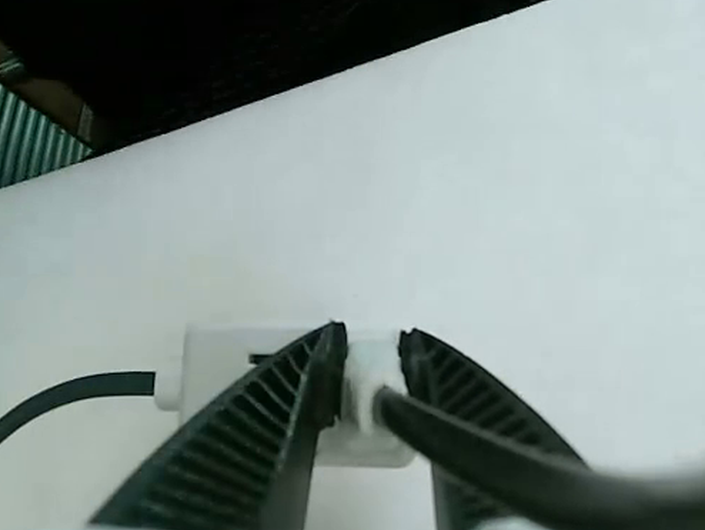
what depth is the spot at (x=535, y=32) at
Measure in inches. 10.8 in.
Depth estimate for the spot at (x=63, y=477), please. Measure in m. 0.267 m.
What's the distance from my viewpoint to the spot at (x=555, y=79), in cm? 26.0 cm.
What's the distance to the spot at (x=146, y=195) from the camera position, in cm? 32.2 cm.
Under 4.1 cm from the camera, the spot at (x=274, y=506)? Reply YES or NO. NO.
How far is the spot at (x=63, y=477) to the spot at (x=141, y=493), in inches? 8.2 in.
